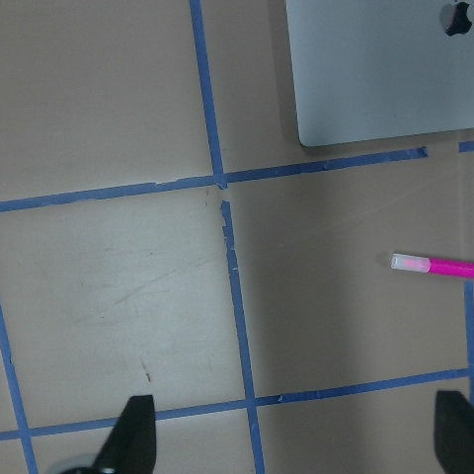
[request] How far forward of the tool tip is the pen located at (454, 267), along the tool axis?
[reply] 305 mm from the fingertips.
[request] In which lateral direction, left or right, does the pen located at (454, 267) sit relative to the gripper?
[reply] The answer is right.
